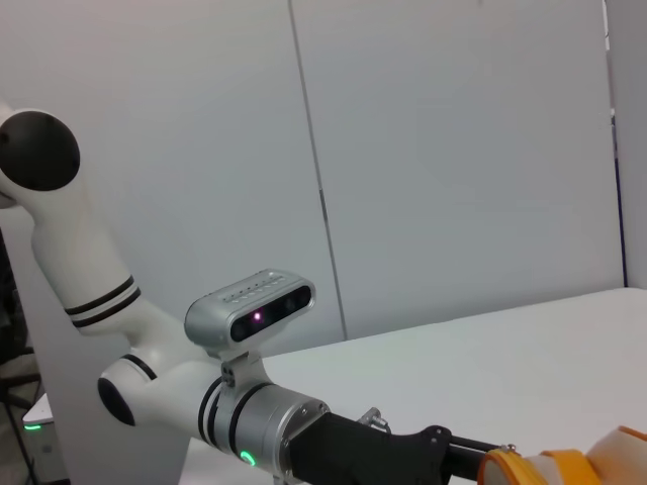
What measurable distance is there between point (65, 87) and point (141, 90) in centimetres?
9.1

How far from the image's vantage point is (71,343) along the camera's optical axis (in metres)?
0.830

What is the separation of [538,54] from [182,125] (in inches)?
18.58

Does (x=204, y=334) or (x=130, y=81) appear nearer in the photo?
(x=204, y=334)

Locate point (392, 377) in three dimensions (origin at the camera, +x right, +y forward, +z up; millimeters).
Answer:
(71, 700, -153)

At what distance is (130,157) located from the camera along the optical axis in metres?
0.791

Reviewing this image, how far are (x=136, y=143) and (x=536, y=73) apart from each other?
528mm

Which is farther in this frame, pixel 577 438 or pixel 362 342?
pixel 362 342

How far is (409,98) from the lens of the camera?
2.646 feet

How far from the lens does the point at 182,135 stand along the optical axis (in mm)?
791

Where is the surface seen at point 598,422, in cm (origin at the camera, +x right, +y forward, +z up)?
(23.4, 54.0, -15.6)

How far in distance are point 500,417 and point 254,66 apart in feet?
1.668

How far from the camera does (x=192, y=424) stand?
47.2 centimetres

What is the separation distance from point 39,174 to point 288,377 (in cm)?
39.3

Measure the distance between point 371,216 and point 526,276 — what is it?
0.239 metres

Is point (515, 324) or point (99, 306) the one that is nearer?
point (99, 306)

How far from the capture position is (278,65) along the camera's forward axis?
782mm

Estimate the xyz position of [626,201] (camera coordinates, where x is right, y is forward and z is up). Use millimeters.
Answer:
(405, 846, 58)

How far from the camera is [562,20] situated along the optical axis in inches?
31.51

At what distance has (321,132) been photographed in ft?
2.642

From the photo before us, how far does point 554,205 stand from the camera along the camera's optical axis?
0.852m
